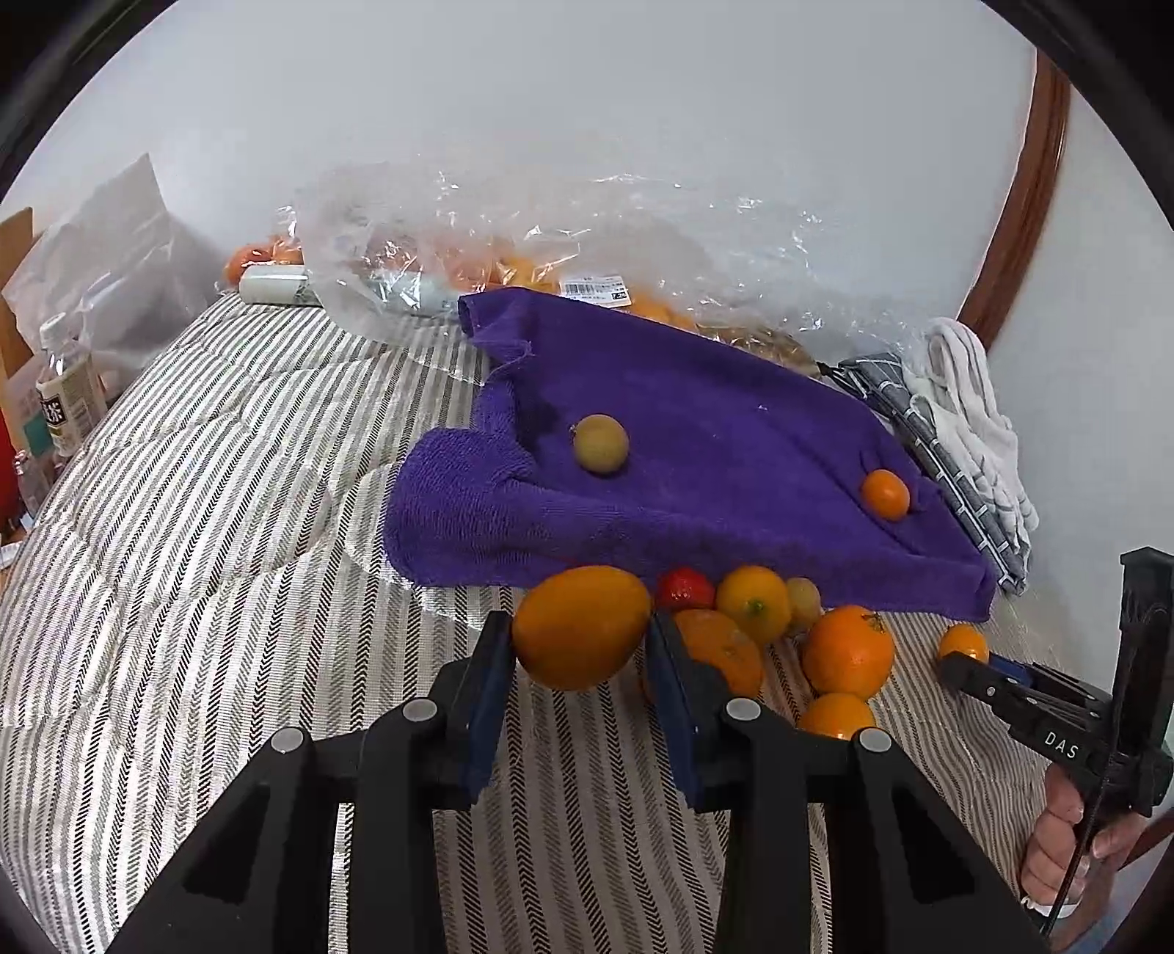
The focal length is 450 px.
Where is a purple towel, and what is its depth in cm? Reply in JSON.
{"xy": [704, 456], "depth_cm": 25.2}
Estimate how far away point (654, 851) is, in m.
0.10
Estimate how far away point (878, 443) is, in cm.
32.8
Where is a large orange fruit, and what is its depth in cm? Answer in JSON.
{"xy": [580, 624], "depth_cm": 10.8}
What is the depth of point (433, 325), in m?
0.28
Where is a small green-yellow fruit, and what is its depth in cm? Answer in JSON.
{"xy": [600, 444], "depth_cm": 19.6}
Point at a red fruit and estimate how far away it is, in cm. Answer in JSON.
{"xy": [684, 587], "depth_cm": 15.7}
